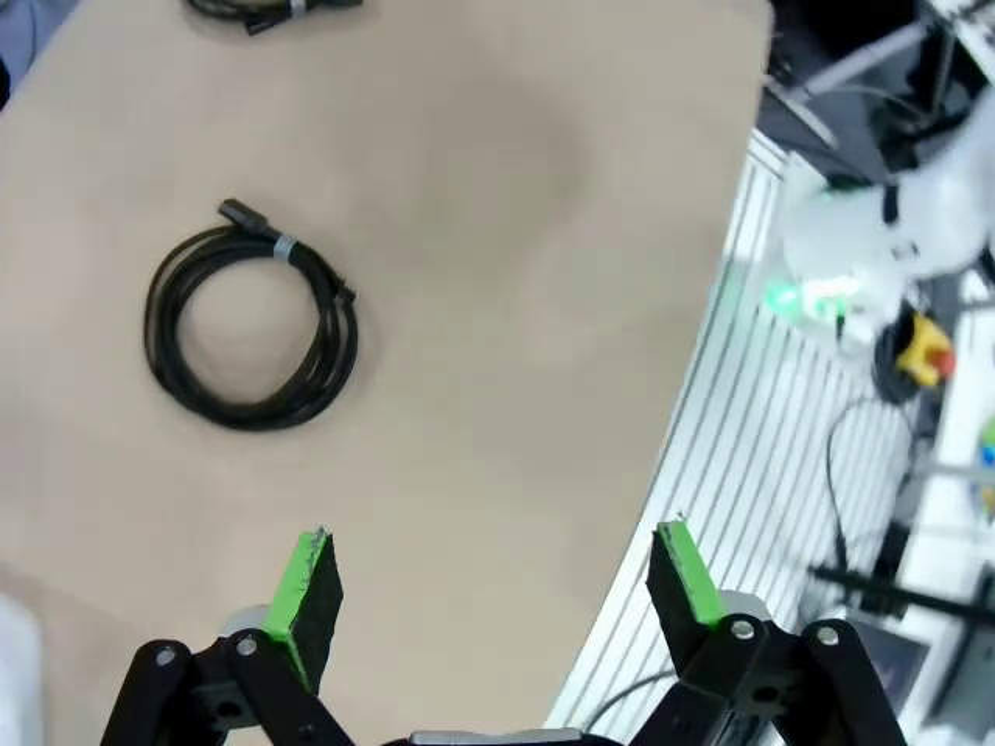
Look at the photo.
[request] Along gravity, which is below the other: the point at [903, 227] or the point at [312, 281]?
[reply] It's the point at [312, 281].
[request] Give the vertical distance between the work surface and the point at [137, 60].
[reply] It's 0.0 cm up.
